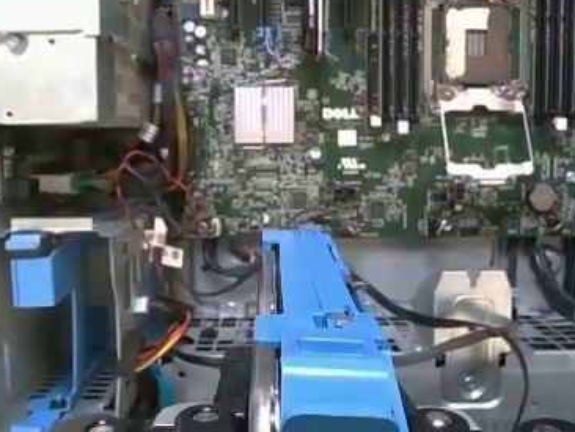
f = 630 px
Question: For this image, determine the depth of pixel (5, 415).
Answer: I'd estimate 13.5 in.

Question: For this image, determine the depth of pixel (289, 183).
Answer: I'd estimate 18.5 in.

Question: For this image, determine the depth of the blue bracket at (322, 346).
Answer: I'd estimate 4.7 in.

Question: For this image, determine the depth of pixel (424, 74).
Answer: I'd estimate 18.2 in.

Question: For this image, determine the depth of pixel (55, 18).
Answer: I'd estimate 12.1 in.

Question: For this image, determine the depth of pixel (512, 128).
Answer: I'd estimate 18.6 in.

